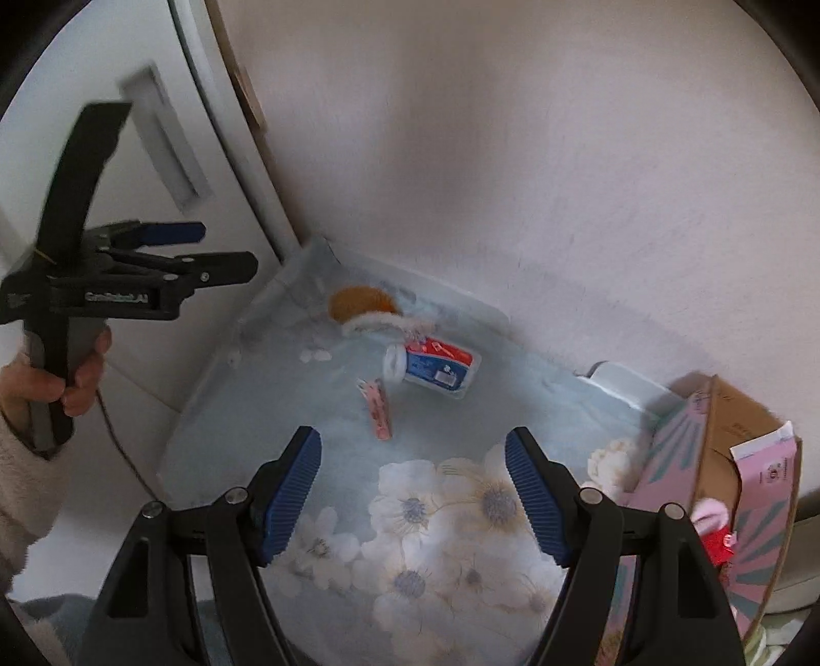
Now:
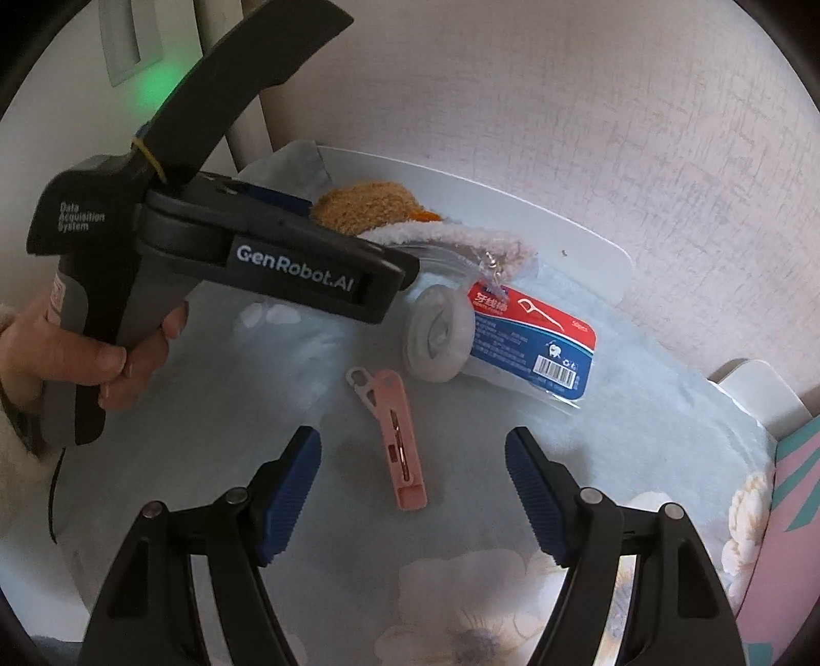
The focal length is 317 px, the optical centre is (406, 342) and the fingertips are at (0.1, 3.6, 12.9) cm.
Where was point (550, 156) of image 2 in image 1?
[452, 258]
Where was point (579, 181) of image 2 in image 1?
[469, 271]
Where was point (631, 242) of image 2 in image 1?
[502, 301]
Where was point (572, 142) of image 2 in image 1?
[460, 249]
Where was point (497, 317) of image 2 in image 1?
[420, 354]
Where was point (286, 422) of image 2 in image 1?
[328, 410]
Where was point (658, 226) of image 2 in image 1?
[515, 291]
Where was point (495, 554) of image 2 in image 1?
[422, 462]
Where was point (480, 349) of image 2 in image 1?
[411, 370]
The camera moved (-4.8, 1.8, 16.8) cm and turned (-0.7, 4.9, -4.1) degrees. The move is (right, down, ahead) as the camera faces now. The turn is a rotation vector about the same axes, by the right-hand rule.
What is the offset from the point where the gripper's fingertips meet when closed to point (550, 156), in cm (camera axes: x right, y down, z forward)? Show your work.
Match in image 1: (452, 258)
Lens distortion: too large to triangulate
Estimated depth: about 21.7 cm
Right of the camera: about 12.4 cm
Down from the camera: about -16.0 cm
Offset = (right, down, depth) - fingertips = (12.4, -16.0, 21.7) - (0.1, 3.6, 12.9) = (12.3, -19.6, 8.8) cm
Between the fingers? no
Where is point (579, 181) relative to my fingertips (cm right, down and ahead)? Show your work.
Match in image 1: (469, 271)
Lens distortion: too large to triangulate
Estimated depth: about 21.1 cm
Right of the camera: about 14.5 cm
Down from the camera: about -13.5 cm
Offset = (right, down, depth) - fingertips = (14.5, -13.5, 21.1) - (0.1, 3.6, 12.9) = (14.4, -17.1, 8.2) cm
Between the fingers? no
